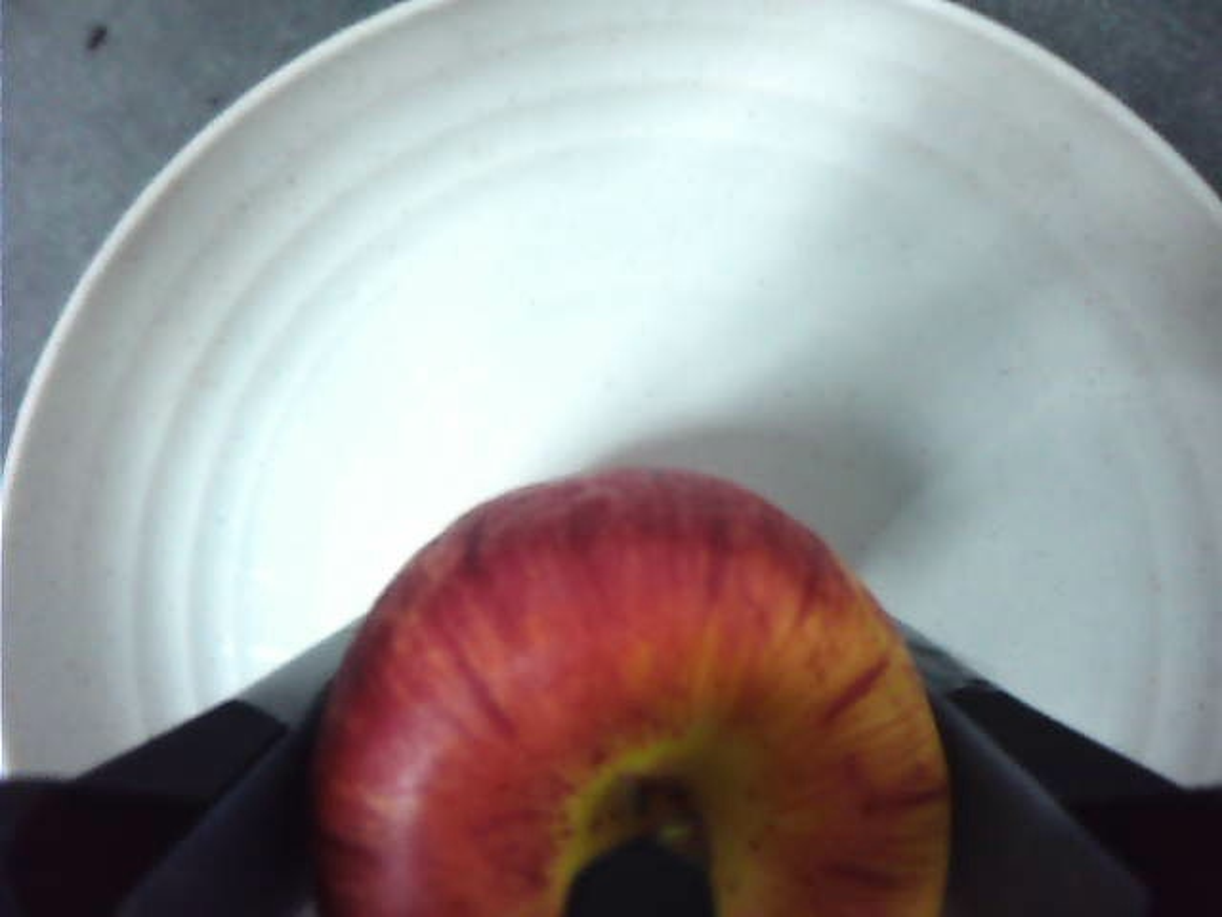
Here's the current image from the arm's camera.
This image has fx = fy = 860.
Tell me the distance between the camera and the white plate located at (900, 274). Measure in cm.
13.1 centimeters.

